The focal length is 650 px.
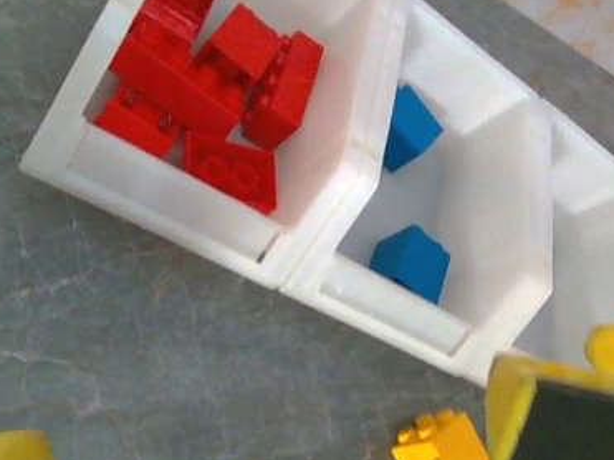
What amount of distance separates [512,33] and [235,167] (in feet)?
1.241

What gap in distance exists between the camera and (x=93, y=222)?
0.298 m

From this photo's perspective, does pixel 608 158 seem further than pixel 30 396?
Yes

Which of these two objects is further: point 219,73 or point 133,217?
point 219,73

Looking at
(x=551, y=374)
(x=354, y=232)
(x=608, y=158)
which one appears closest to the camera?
(x=551, y=374)

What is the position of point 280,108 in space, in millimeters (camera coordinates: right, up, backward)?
(-13, 63, -339)

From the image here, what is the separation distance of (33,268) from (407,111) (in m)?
0.228

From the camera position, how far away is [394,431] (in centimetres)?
34.8

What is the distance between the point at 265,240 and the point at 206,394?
0.243 feet

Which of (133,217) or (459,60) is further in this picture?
(459,60)

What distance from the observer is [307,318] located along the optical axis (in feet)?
1.127

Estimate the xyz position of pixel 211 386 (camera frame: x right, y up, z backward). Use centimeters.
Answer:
(-4.3, -7.1, -30.1)

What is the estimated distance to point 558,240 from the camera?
0.485m

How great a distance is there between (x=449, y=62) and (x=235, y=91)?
138mm

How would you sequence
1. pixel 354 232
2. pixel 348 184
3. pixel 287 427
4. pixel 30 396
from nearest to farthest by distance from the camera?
pixel 30 396 < pixel 348 184 < pixel 287 427 < pixel 354 232

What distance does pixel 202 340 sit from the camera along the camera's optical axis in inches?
12.07

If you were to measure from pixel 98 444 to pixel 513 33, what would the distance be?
0.500 m

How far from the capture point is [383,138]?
0.305m

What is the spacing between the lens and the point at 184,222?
282 millimetres

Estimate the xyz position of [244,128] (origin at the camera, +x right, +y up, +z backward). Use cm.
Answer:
(-3.3, 5.5, -35.4)

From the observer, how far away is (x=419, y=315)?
33.0cm

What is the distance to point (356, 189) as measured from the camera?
289 millimetres

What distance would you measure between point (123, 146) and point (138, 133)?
0.064ft
